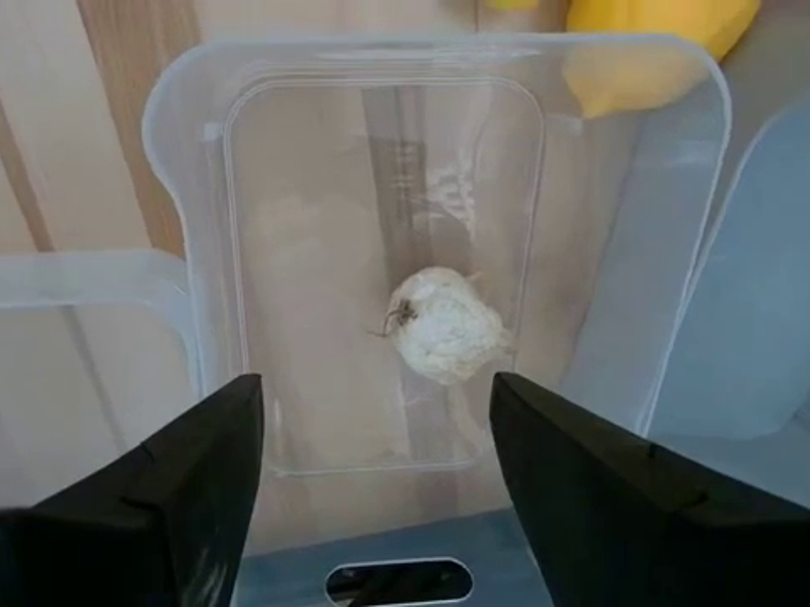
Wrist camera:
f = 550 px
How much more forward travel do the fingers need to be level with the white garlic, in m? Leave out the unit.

0.083

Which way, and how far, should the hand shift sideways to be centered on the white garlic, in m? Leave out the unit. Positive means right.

0.032

